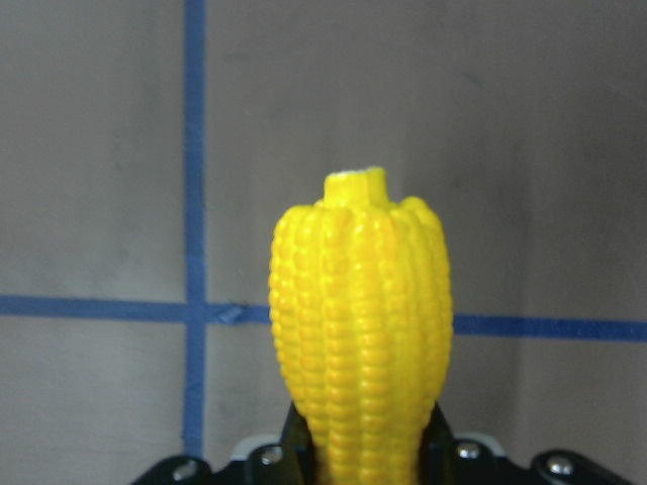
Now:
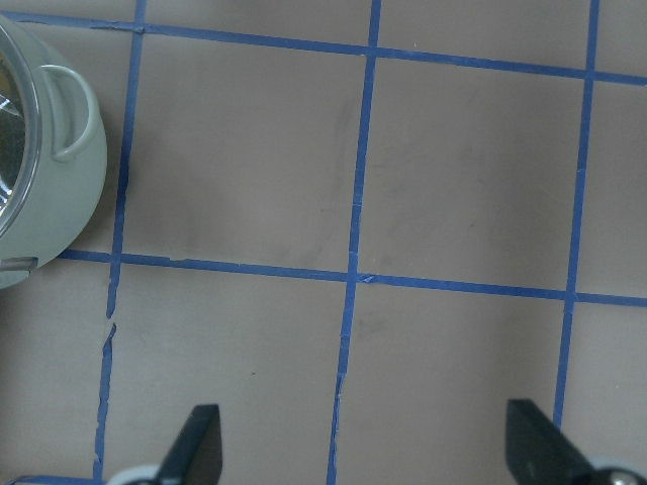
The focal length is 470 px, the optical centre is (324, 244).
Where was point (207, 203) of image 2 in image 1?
out of view
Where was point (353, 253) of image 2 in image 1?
[195, 258]
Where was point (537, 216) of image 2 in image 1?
[607, 156]
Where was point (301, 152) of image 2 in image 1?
[69, 43]
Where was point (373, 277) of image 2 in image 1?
[242, 309]
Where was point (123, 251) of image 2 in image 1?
out of view
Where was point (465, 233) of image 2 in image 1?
[442, 204]
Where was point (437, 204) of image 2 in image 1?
[375, 141]
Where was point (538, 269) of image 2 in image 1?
[613, 275]
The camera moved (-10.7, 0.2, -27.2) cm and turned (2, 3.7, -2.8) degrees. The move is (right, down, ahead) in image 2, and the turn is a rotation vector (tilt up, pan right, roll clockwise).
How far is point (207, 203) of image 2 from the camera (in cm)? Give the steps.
In image 1: out of view, so can't triangulate
Depth by eye ≈ 48.5 cm
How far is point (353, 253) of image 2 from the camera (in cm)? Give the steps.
In image 1: (195, 258)
Lens distortion: small
Corrected for the turn = (195, 258) rotated by (-2, -3.7, 2.8) degrees = (161, 268)
Disparity in x = 161 - 353 = -192 px
Pixels from centre = 161 - 324 = -163 px
Depth = (focal length * move right - pixels from centre * move ahead) / disparity = (470 * (-10.7) - (-163) * (-27.2)) / (-192) = (-5029 - 4433.6) / (-192) = -9462.6 / (-192) = 49.3 cm
